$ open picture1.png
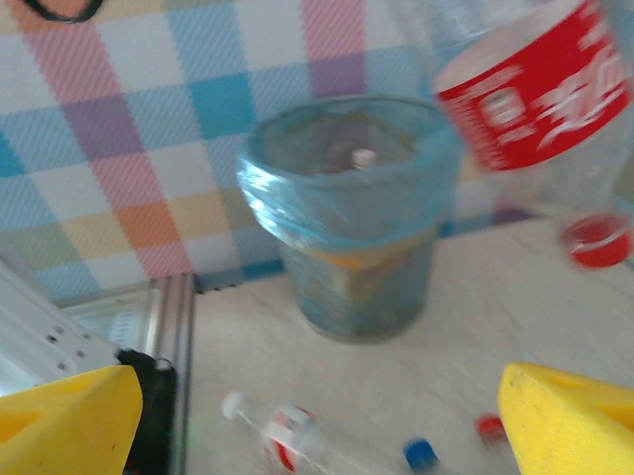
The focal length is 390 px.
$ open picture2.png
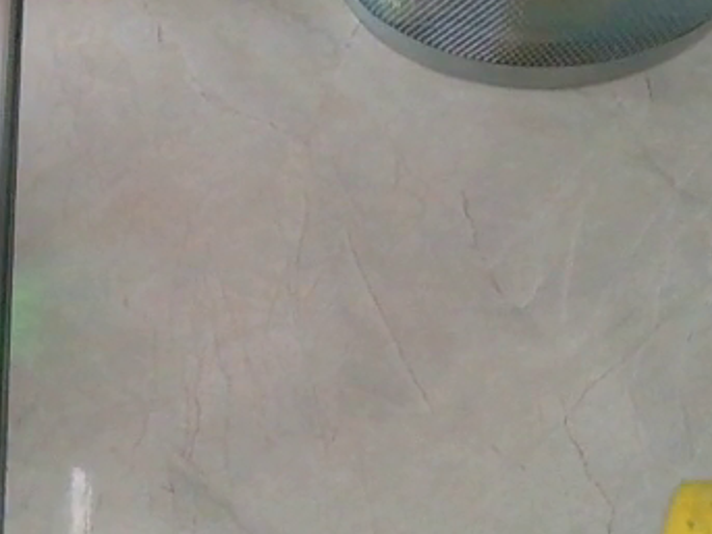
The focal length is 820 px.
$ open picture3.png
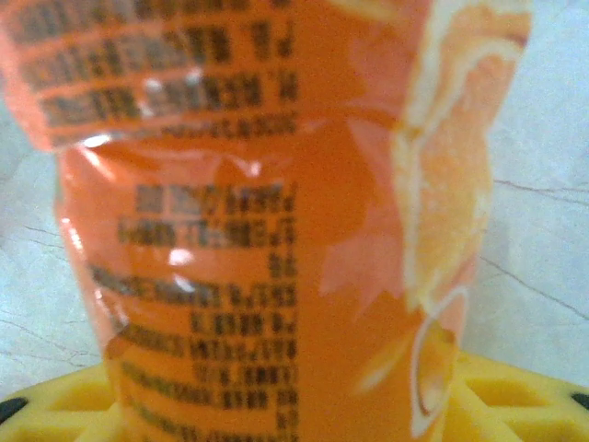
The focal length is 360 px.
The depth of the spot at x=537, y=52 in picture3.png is 2.8 inches.
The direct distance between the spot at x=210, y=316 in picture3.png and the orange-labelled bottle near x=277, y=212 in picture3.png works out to 0.6 inches.
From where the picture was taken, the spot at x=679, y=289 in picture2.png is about 13.8 inches away.
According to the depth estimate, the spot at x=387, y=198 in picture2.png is 14.8 inches from the camera.
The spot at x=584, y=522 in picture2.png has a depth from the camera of 12.4 inches.
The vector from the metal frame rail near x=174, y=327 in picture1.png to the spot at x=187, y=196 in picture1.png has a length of 8.5 inches.
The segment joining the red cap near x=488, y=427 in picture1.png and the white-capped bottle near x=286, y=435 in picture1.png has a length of 8.5 inches.
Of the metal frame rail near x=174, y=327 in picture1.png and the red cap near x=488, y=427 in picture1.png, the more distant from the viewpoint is the metal frame rail.
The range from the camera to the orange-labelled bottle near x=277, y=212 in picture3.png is 1.8 inches.
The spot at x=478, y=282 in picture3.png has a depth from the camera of 3.4 inches.
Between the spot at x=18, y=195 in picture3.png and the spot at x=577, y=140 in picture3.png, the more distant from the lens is the spot at x=18, y=195 in picture3.png.
